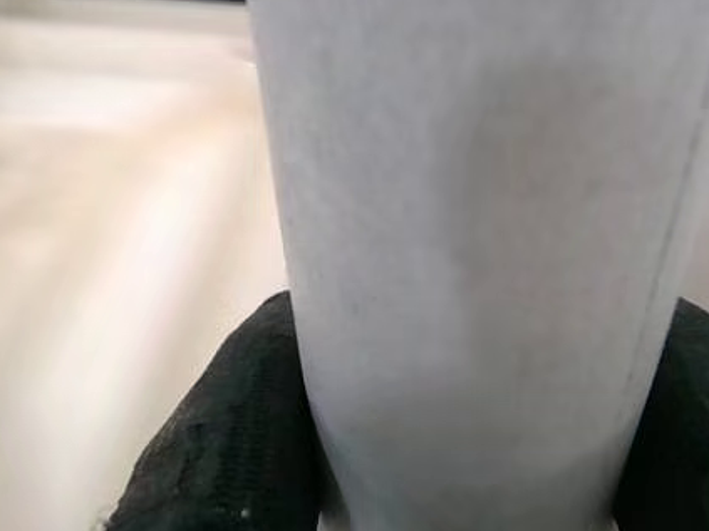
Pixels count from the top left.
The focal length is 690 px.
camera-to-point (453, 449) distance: 0.062m
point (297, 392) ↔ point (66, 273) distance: 0.306m
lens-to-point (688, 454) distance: 0.061m
